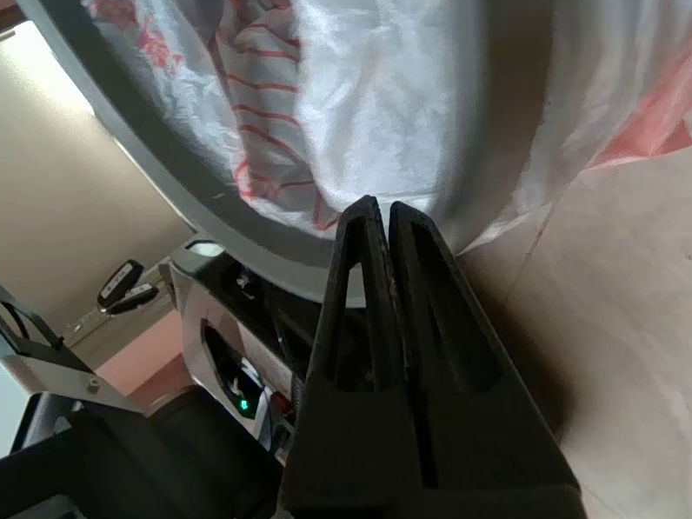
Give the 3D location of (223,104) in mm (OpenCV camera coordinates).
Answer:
(-56, -71, 254)

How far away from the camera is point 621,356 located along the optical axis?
1.791ft

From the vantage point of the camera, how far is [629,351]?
0.534 meters

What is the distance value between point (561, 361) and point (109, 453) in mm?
461

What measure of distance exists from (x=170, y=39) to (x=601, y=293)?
424 millimetres

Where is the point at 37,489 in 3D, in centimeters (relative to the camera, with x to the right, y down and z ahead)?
(-22.5, 16.7, 41.1)

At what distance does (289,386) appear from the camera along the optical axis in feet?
1.731

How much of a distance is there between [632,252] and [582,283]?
71 mm

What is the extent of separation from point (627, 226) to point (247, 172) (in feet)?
1.067

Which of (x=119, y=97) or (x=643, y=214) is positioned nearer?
(x=119, y=97)

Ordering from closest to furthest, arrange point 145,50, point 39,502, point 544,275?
point 145,50 → point 39,502 → point 544,275

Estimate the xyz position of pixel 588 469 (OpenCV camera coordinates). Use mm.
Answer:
(312, 272, 733)

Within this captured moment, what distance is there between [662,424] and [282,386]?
1.252 ft

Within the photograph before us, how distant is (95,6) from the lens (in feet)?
0.866

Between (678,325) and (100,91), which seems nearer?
(100,91)

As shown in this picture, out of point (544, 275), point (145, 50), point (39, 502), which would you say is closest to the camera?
point (145, 50)

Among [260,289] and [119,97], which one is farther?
[260,289]

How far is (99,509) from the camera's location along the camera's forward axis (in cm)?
42.2

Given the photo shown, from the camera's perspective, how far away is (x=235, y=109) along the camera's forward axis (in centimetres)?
25.4

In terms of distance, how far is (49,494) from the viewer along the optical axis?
0.411 meters

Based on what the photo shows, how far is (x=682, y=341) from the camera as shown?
47.9 centimetres

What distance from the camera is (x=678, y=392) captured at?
1.712ft

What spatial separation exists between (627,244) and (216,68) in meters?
0.357
